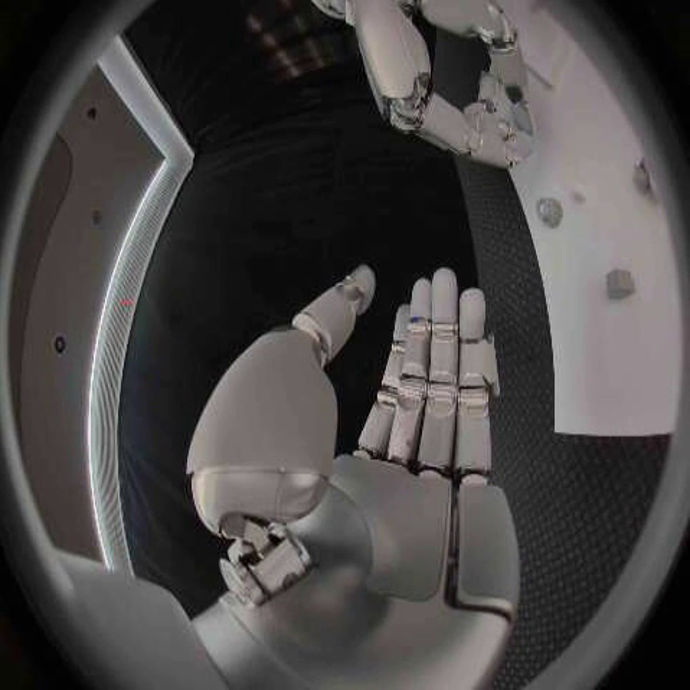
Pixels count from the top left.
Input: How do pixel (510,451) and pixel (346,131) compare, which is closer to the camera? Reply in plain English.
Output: Closer: pixel (510,451)
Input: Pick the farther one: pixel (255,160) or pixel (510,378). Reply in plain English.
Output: Pixel (255,160) is further away.
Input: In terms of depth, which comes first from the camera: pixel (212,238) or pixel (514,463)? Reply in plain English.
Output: Pixel (514,463) is in front.
